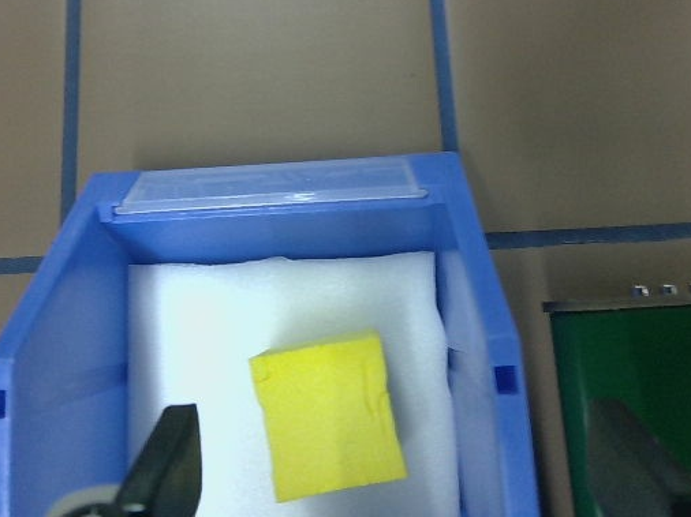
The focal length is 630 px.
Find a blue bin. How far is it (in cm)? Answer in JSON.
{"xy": [55, 370], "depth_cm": 27.3}
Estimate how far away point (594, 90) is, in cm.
39.3
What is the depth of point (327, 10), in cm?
41.4
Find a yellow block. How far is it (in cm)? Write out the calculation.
Position in the image: (322, 390)
Edge pixels: (313, 342), (342, 488)
Size in pixels = sqrt((342 - 313)**2 + (488 - 342)**2) = 149 px
Actual size ~ 6.2 cm
Depth = focal length * actual size / size in pixels = 630 * 6.2 / 149 = 26.2 cm
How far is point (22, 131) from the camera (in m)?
0.408
